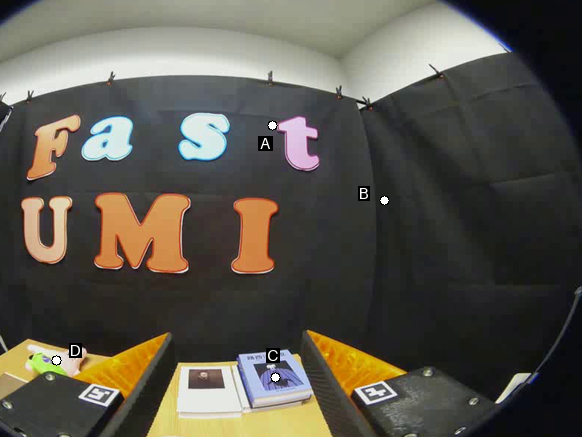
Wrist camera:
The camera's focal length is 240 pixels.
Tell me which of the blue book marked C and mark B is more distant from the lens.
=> Mark B
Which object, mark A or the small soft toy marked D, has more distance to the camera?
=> Mark A
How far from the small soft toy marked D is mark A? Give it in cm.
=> 127.2 centimetres
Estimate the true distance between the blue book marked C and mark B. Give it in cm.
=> 98.2 centimetres
